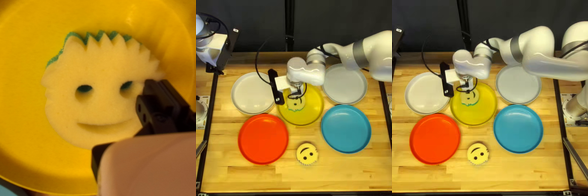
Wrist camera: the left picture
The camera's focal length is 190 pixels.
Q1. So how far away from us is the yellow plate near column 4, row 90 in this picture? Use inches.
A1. The depth is 7.1 in.

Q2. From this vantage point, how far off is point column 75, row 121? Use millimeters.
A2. It's 160 mm away.

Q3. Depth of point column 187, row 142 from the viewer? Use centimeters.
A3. The camera is 7.9 cm from point column 187, row 142.

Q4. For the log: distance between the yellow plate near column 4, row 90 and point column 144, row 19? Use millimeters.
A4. Around 144 mm, point to point.

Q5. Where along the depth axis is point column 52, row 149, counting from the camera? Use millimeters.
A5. Close to 225 mm.

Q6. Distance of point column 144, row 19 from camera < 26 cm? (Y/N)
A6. Y

